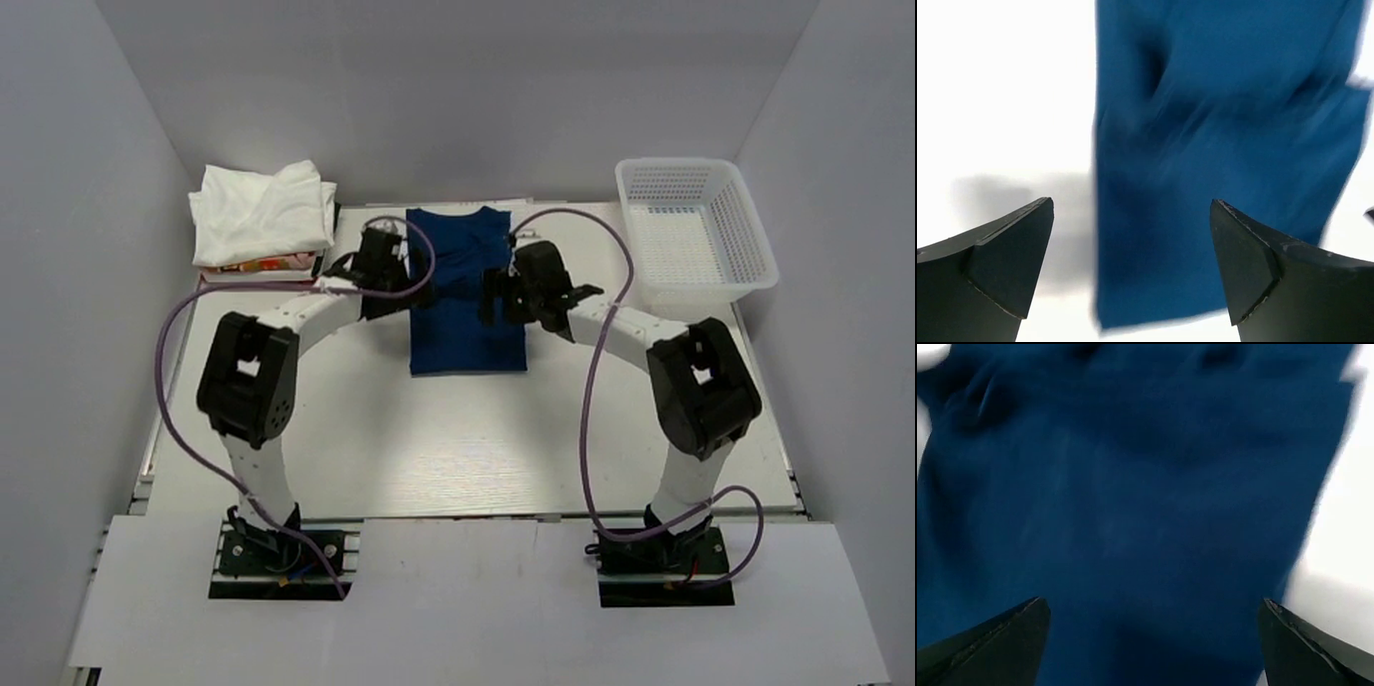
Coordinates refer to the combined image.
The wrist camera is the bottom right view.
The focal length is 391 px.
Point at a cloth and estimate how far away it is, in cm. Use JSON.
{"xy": [1128, 501], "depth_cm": 20.6}
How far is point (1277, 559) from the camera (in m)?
0.195
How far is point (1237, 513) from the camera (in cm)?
19.6
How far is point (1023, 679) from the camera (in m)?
0.124
